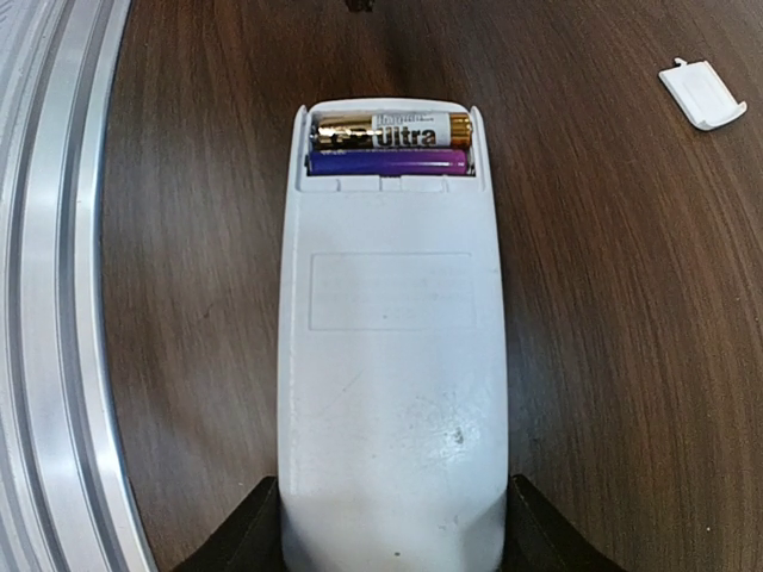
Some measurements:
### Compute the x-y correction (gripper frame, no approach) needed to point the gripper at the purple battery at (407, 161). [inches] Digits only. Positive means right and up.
0.1, 3.0

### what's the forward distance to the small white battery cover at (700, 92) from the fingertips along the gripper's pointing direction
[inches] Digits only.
4.0

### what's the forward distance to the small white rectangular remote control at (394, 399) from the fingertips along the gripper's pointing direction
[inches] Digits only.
0.2

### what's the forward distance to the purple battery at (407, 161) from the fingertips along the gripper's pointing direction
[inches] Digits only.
1.7

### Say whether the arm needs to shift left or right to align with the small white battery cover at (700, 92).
right

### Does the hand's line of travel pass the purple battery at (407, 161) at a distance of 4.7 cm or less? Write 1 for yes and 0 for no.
0

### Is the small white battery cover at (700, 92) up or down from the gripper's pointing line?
up

